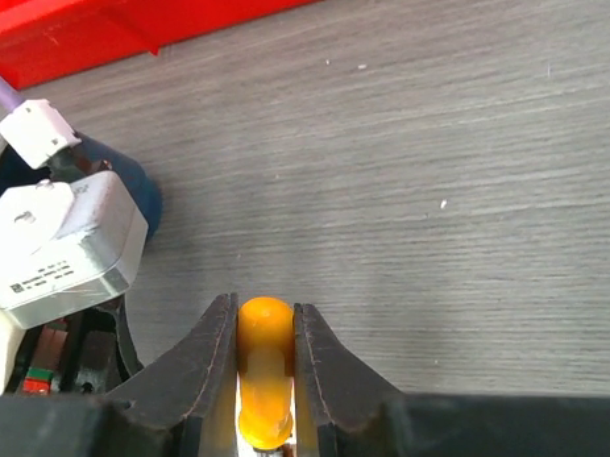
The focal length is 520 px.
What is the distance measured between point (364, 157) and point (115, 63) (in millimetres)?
211

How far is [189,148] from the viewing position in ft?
1.053

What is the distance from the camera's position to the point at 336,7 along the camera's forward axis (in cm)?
30.0

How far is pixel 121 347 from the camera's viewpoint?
0.673ft

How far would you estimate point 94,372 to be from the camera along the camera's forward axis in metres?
0.180

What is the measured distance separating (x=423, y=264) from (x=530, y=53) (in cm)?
11.0

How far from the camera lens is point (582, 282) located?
21.6 cm

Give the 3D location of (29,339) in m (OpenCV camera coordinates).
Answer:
(-0.097, 0.039, 0.173)

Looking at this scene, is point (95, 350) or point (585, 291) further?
point (585, 291)

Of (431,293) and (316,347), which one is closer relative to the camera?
(316,347)

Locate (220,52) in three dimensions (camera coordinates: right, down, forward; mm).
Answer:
(-54, -112, 329)

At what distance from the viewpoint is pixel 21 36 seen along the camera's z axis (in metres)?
0.306

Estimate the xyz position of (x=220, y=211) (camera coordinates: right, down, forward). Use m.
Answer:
(-0.049, -0.010, 0.300)

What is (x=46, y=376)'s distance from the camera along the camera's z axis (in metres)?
0.170

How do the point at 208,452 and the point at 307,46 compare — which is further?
the point at 307,46

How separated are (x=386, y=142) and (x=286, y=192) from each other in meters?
0.060

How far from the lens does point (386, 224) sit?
256 millimetres

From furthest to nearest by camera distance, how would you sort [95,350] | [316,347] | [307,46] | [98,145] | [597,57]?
[307,46] > [98,145] > [597,57] > [95,350] > [316,347]

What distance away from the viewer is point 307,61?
29.9cm

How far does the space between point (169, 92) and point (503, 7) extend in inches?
8.02

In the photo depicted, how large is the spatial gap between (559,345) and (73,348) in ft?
0.626

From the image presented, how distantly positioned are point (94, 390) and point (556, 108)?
0.225 meters

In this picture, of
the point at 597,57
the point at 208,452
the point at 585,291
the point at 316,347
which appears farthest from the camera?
the point at 597,57
